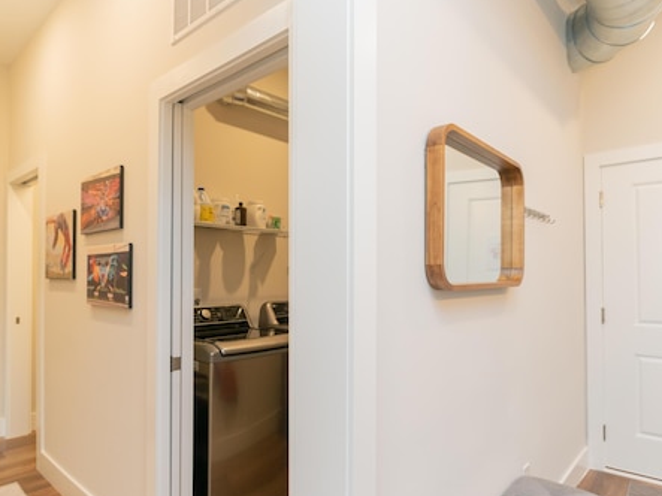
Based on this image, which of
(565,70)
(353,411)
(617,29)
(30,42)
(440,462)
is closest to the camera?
(353,411)

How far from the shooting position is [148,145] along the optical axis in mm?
2045

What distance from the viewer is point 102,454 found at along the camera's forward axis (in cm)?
231

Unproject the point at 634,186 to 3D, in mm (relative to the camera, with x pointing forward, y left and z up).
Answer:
(2931, -1987, 402)

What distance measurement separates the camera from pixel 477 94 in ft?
5.58

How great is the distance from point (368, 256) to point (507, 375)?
118 centimetres

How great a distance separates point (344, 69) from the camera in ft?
3.60

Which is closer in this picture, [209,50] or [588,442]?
[209,50]

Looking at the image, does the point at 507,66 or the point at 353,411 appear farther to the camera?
the point at 507,66

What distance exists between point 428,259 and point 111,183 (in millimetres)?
1710

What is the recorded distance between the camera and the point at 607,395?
2.99 meters

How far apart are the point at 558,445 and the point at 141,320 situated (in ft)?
7.67

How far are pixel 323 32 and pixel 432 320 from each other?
0.88 meters

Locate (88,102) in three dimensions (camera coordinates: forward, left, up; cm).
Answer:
(256, 136, 82)

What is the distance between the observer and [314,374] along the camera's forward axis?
44.5 inches

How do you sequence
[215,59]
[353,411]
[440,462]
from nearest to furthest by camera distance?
[353,411]
[440,462]
[215,59]

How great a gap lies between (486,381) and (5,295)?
387 cm

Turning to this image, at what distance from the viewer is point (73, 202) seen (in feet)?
8.74

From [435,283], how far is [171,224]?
120cm

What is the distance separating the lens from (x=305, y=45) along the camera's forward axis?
1.19m

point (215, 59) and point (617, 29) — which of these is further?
point (617, 29)

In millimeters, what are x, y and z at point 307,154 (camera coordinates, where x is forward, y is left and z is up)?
(1168, 61, 240)

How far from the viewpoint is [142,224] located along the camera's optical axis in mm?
2069
